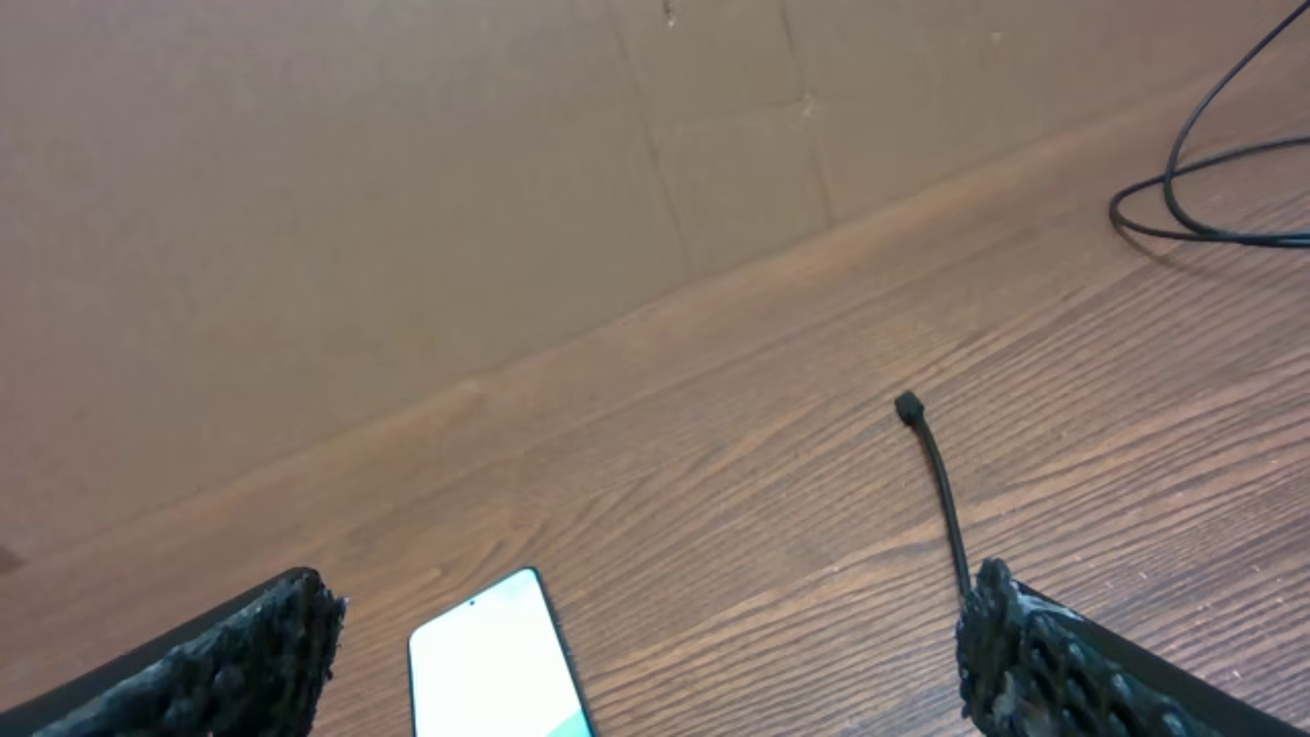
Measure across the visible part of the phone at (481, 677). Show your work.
Physical span ≈ 7.6 cm
Edge pixels: (413, 702), (564, 649)
Span in the image = sqrt((564 - 413)^2 + (702 - 649)^2) = 160 px
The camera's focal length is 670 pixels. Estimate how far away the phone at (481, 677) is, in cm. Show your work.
Distance = focal length * physical span / span in the image = 670 * 7.6 / 160 = 31.8 cm
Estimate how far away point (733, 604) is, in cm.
30.5
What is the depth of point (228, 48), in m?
0.487
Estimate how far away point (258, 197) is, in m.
0.529
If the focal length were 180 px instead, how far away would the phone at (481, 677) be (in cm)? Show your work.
Distance = focal length * physical span / span in the image = 180 * 7.6 / 160 = 8.6 cm
